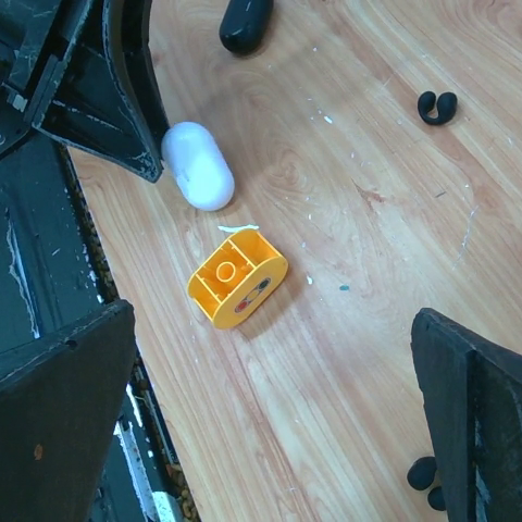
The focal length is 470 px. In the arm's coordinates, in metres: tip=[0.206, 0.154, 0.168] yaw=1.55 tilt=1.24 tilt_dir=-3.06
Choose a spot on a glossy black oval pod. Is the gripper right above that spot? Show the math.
Glossy black oval pod: pixel (246, 21)
Where the gripper would land: (357, 370)
Offset right in the picture ≈ -0.073 m
Offset up in the picture ≈ 0.281 m
Picture right, in the arm's axes = (cos(yaw), sin(yaw)) = (cos(1.55), sin(1.55)) = (0.021, 1.000)
Picture up, in the arm's axes = (-sin(yaw), cos(yaw)) = (-1.000, 0.021)
Move = offset right × picture right + offset up × picture up = -0.073 × (0.021, 1.000) + 0.281 × (-1.000, 0.021) = (-0.283, -0.067) m
Target = tip + move = (0.206, 0.154) + (-0.283, -0.067) = (-0.077, 0.087) m
Distance to move = √((-0.283)² + (-0.067)²) = 0.291 m
Lined up (within 0.02 m)? 0.291 ≥ 0.02, so no
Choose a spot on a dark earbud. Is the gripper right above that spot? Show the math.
Dark earbud: pixel (429, 100)
Where the gripper would land: (357, 370)
Offset right in the picture ≈ 0.060 m
Offset up in the picture ≈ 0.177 m
Picture right, in the arm's axes = (cos(yaw), sin(yaw)) = (cos(1.55), sin(1.55)) = (0.021, 1.000)
Picture up, in the arm's axes = (-sin(yaw), cos(yaw)) = (-1.000, 0.021)
Move = offset right × picture right + offset up × picture up = 0.060 × (0.021, 1.000) + 0.177 × (-1.000, 0.021) = (-0.176, 0.064) m
Target = tip + move = (0.206, 0.154) + (-0.176, 0.064) = (0.030, 0.218) m
Distance to move = √((-0.176)² + 0.064²) = 0.187 m
Lined up (within 0.02 m)? 0.187 ≥ 0.02, so no
